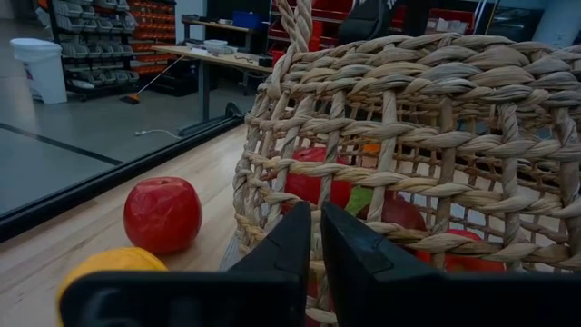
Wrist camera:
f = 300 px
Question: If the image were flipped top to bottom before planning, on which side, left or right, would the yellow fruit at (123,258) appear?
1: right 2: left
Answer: 2: left

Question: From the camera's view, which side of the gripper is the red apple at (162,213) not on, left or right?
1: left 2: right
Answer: 2: right

